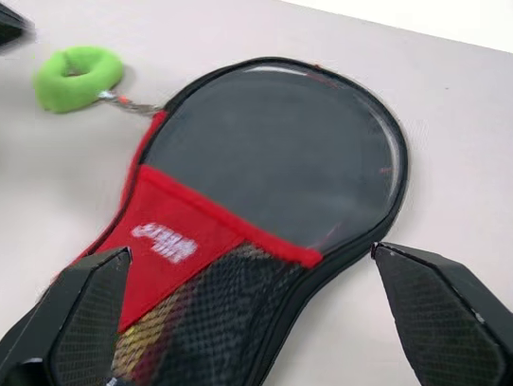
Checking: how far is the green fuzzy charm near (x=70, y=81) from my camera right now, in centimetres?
It's 30.4 cm away.
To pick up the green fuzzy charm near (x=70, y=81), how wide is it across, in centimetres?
roughly 7.5 cm
